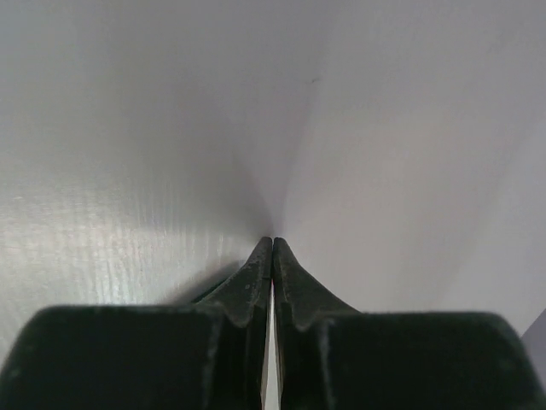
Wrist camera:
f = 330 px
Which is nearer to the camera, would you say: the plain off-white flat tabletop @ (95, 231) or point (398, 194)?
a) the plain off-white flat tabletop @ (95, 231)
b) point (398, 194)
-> a) the plain off-white flat tabletop @ (95, 231)
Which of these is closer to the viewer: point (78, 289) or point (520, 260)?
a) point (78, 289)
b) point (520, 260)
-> a) point (78, 289)
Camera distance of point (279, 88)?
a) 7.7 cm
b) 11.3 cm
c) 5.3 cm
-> b) 11.3 cm
